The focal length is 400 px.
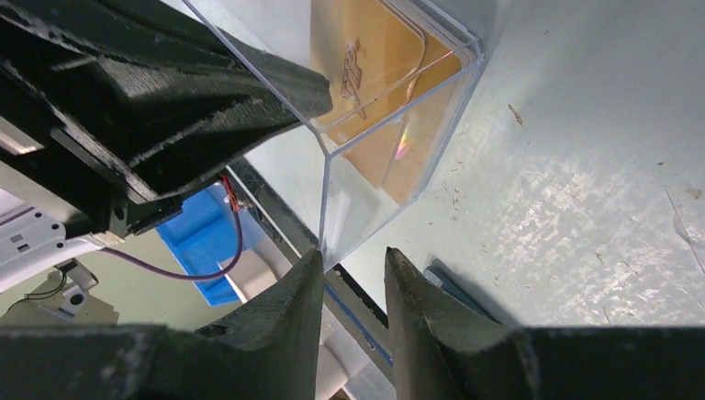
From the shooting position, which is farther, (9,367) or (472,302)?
(472,302)

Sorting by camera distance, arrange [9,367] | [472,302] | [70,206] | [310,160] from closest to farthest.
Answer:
[9,367], [70,206], [472,302], [310,160]

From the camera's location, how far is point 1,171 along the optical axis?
0.116 meters

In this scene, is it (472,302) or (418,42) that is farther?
(472,302)

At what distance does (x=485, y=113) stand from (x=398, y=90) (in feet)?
0.099

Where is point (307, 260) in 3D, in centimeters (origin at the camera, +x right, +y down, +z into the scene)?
(-1.4, 1.9, 12.2)

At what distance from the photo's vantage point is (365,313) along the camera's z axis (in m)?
0.366

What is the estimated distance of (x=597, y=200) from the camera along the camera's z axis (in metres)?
0.116

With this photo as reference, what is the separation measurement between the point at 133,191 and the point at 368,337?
11.79 inches

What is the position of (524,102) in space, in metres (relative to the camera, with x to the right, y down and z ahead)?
(0.052, -0.029, 0.118)

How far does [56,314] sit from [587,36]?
1.027 meters

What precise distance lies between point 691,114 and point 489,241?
91 mm

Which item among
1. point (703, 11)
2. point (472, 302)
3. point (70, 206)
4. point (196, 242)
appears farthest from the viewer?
point (196, 242)

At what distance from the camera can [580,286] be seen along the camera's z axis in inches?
5.49

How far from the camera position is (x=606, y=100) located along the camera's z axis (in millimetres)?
99

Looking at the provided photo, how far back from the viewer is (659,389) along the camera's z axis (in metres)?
0.030

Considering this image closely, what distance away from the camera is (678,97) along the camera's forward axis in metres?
0.086

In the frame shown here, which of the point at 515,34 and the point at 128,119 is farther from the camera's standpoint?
the point at 128,119

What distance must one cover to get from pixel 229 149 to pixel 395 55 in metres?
0.077

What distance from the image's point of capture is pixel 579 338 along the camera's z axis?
1.30 inches

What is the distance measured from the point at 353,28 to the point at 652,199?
110mm

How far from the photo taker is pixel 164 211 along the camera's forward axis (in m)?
0.434

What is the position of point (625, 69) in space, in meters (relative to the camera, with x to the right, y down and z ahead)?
(0.064, -0.031, 0.092)
